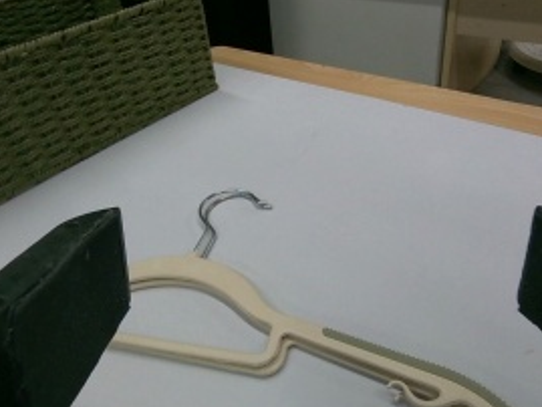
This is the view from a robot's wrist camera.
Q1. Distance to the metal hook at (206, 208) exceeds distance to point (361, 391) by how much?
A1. about 13.7 cm

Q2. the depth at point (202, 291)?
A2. about 28.9 cm

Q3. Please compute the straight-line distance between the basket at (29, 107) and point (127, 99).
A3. about 9.6 cm

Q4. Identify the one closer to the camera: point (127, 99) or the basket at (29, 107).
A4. the basket at (29, 107)

